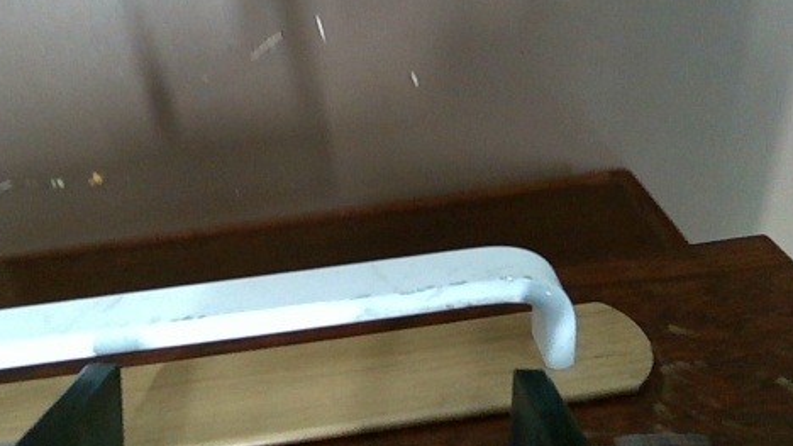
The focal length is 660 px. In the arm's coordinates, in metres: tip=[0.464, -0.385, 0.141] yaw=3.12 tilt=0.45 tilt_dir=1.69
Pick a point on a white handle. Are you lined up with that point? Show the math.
White handle: pixel (414, 285)
Where the gripper would land: (315, 330)
Gap right in the image ~ 0.028 m
Gap up in the image ~ 0.009 m
Image right, in the arm's axes = (cos(yaw), sin(yaw)) = (cos(3.12), sin(3.12)) = (-1.000, 0.022)
Image up, in the arm's axes = (-sin(yaw), cos(yaw)) = (-0.022, -1.000)
Move = gap right * image right + gap up * image up = 0.028 * (-1.000, 0.022) + 0.009 * (-0.022, -1.000) = (-0.028, -0.008) m
Goal = tip + move = (0.464, -0.385) + (-0.028, -0.008) = (0.436, -0.393) m
Distance to move = sqrt((-0.028)**2 + (-0.008)**2) = 0.029 m
Lined up (within 0.02 m)? 0.029 >= 0.02, so no
